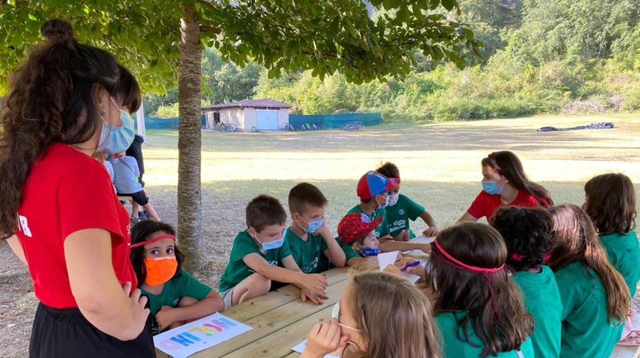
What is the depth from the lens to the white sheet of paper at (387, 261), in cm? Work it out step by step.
Edge pixels: (377, 257), (397, 257)
Real size parallel to the image plane ≈ 12.9 cm
Apparent size = 397 - 377 = 20 px
Focal length ≈ 430 px
Depth = focal length × real size / apparent size = 430 × 12.9 / 20 = 277.4 cm
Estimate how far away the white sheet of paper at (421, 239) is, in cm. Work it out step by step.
Edge pixels: (410, 239), (433, 240)
Real size parallel to the image plane ≈ 20.4 cm
Apparent size = √((433 - 410)² + (240 - 239)²) = 23 px
Depth = focal length × real size / apparent size = 430 × 20.4 / 23 = 381.4 cm
